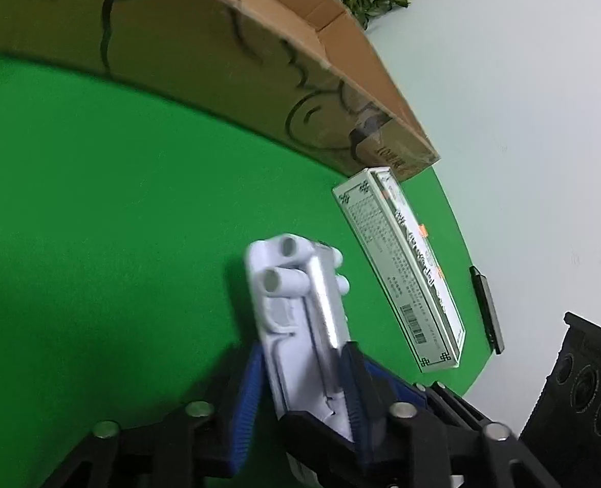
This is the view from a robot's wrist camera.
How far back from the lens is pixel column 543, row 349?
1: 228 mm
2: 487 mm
2: 487 mm
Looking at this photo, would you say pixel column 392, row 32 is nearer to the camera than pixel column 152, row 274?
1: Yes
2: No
2: No
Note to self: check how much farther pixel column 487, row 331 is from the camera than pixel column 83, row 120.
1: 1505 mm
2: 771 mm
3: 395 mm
3: 395 mm
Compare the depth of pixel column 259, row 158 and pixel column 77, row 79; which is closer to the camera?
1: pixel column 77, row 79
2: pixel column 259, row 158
1: pixel column 77, row 79
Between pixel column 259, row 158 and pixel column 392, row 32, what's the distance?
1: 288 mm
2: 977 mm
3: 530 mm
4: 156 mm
2: 977 mm
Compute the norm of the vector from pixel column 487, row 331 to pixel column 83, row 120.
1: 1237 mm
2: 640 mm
2: 640 mm
